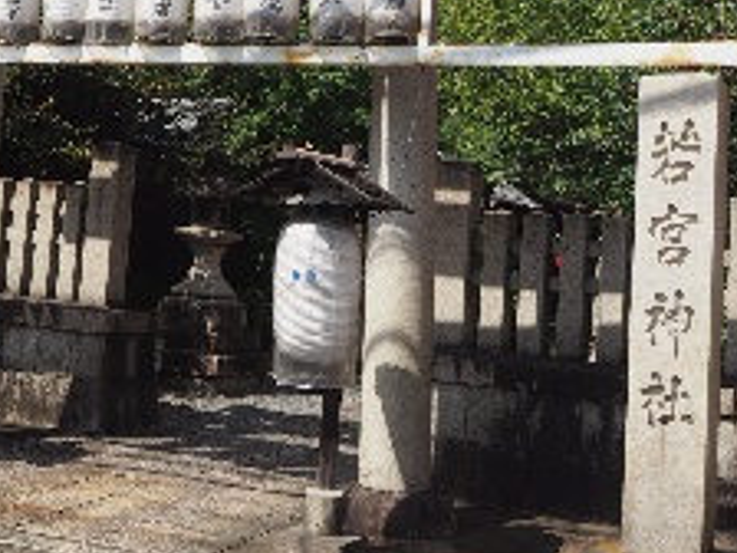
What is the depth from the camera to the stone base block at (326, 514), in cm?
769.1
